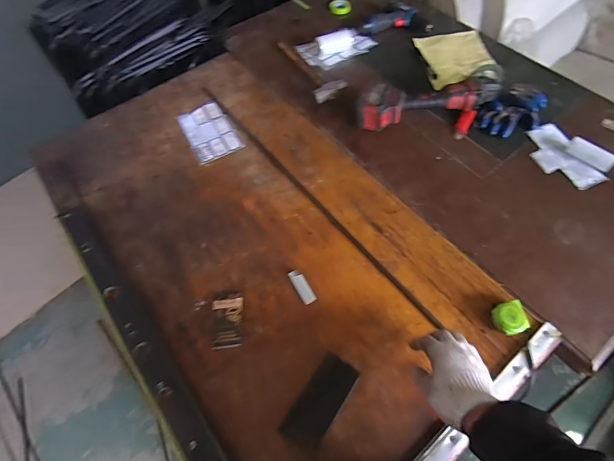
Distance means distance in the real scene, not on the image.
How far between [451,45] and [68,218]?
3.910 ft

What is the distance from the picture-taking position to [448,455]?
0.557 meters

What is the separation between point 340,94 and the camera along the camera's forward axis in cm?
99.1

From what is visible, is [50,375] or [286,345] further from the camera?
[50,375]

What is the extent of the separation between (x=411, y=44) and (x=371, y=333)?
37.44 inches

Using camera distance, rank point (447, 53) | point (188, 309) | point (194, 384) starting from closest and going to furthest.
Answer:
1. point (194, 384)
2. point (188, 309)
3. point (447, 53)

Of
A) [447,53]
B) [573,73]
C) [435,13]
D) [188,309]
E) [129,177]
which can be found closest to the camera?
[188,309]

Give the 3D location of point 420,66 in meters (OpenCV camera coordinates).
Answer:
(0.356, -0.509, 1.073)

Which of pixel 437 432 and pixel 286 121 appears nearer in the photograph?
pixel 437 432

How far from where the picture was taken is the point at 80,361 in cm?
144.3

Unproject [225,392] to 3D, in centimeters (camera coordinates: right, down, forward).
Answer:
(-13.9, 27.8, 61.6)

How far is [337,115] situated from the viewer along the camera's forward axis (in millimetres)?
957

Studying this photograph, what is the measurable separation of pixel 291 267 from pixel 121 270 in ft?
1.173

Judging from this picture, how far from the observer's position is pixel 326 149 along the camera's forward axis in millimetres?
916

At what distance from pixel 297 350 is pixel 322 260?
7.64 inches

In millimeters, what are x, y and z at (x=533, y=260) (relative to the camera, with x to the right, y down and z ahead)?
(473, 62, 702)

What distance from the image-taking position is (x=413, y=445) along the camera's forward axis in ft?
1.881

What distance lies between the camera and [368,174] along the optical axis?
0.863 m

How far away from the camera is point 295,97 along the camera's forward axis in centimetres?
101.3

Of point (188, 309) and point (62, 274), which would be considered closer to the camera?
point (188, 309)

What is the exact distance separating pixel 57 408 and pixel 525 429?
1.558 meters

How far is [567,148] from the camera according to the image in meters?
0.838

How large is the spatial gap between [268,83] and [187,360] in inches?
30.64
